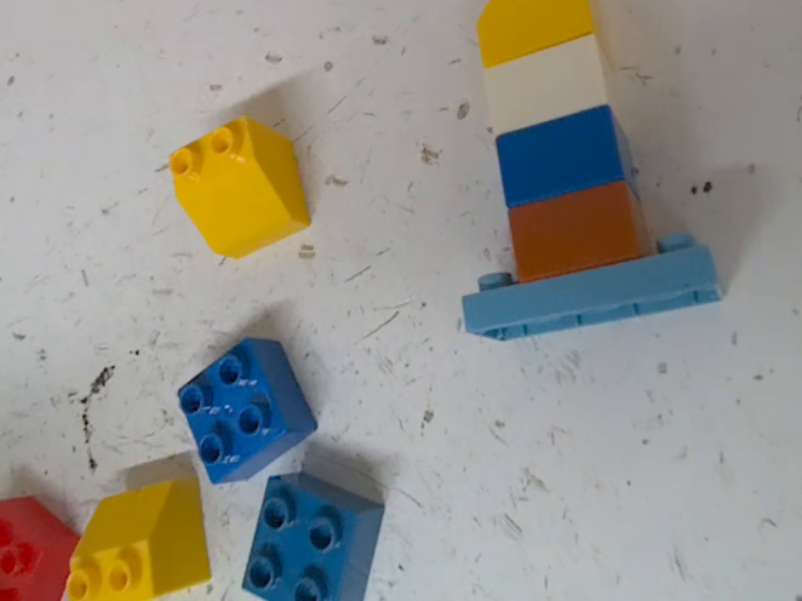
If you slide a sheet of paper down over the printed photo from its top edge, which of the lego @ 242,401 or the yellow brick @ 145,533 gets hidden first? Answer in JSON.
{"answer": "the lego"}
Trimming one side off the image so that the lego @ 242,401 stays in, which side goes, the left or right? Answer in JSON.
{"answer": "right"}
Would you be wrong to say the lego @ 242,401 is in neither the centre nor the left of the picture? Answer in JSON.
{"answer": "yes"}
